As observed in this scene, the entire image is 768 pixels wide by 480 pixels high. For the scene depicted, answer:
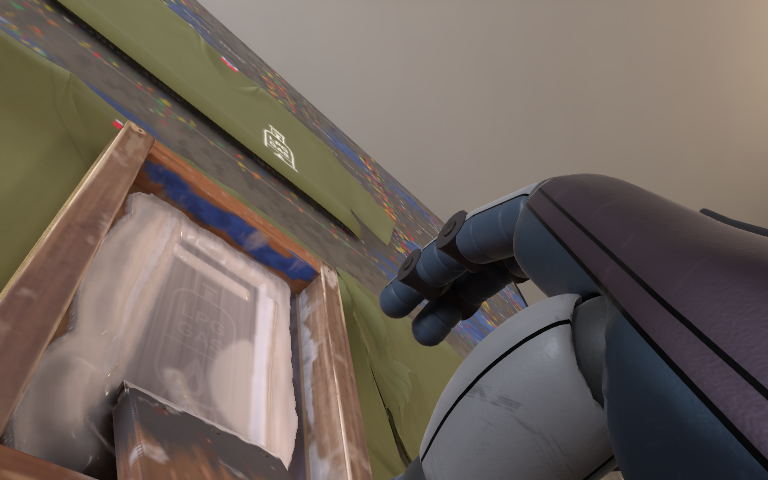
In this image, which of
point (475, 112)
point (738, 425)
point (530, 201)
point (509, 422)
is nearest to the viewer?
point (738, 425)

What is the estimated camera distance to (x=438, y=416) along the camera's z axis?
3.38 inches

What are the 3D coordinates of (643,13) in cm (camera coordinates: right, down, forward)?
(66.9, -58.4, 138.5)

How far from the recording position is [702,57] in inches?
58.50

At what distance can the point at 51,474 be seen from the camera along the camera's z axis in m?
0.184

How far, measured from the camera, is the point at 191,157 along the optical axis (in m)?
0.541

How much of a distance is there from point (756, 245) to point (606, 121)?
1.618 metres

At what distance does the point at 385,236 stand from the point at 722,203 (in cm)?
145.2

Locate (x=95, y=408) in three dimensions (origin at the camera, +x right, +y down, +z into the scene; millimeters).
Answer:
(-132, 77, 247)

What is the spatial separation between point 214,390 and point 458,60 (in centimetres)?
120.4

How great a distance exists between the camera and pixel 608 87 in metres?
1.478

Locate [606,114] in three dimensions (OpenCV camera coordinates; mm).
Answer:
(630, -355, 1522)

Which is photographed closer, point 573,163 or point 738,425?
point 738,425

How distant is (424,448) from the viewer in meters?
0.088

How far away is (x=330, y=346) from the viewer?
39.9cm

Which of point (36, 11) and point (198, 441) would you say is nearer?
point (198, 441)

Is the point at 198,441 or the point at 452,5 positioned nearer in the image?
the point at 198,441

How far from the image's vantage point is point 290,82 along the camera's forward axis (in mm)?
1301

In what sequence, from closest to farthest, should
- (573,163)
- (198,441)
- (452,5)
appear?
(198,441)
(452,5)
(573,163)

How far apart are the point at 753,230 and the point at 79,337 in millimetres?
284

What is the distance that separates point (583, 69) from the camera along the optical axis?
4.707 feet

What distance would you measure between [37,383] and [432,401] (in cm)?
38.8

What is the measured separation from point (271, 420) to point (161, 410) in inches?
3.82
